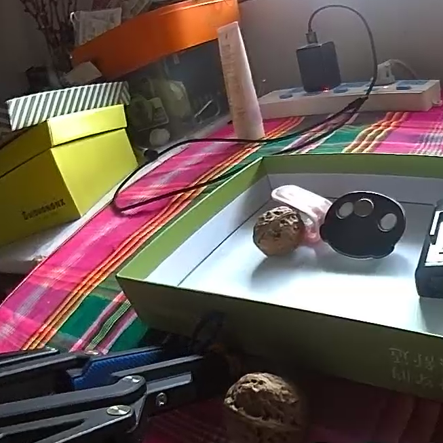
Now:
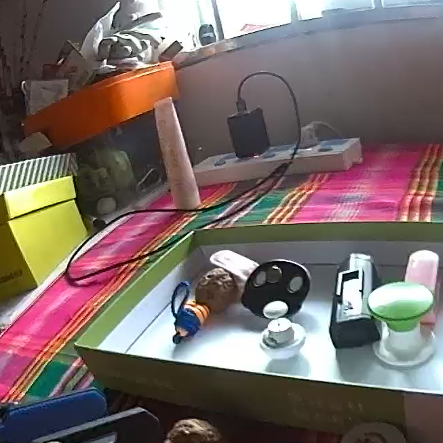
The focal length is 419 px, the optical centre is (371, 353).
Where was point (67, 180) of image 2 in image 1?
[118, 109]
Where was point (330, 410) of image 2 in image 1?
[441, 372]
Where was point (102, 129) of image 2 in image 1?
[157, 57]
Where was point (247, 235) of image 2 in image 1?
[324, 164]
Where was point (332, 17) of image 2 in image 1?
out of view
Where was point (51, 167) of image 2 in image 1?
[100, 95]
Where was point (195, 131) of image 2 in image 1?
[259, 64]
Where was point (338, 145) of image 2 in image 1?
[417, 85]
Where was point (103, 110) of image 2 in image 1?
[159, 38]
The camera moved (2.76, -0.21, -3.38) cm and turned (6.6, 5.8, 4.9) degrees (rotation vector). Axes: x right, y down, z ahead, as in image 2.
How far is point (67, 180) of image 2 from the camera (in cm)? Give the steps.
In image 1: (118, 109)
Lens distortion: too large to triangulate
Depth ≈ 43.6 cm
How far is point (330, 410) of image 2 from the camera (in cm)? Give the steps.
In image 1: (441, 372)
Lens distortion: small
Without the rotation = (441, 372) rotated by (-6.6, -5.8, -4.9) degrees = (402, 416)
Disparity in x = 402 − 330 = 72 px
Pixels from centre = 402 − 371 = 31 px
Depth = (focal length × move right − pixels from centre × move ahead) ÷ disparity = (419 × 2.76 − 31 × (-3.38)) ÷ 72 = (1156.44 − (-104.78)) ÷ 72 = 1261.22 ÷ 72 = 17.5 cm
